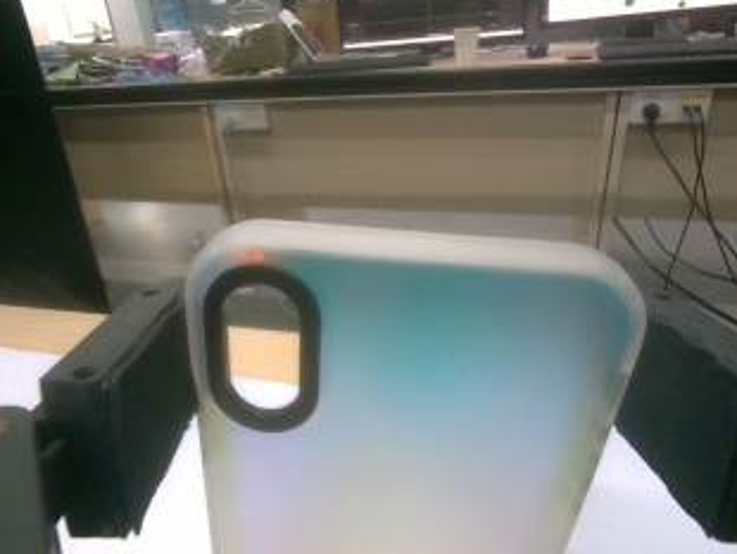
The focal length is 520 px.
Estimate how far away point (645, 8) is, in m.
1.514
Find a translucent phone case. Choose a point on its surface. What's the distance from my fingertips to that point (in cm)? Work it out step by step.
Where the fingertips would meet: pixel (390, 299), depth ≈ 11.2 cm
Translucent phone case: pixel (417, 400), depth ≈ 8.3 cm
Ahead = object depth - fingertip depth = 8.3 - 11.2 = -2.9 cm
Right of the fingertips ≈ 0.2 cm
Down from the fingertips ≈ 1.4 cm
Total distance = √(ahead² + right² + down²) = √((-2.9)² + 0.2² + 1.4²) = 3.2 cm
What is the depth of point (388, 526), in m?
0.094
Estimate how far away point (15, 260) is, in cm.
142.6
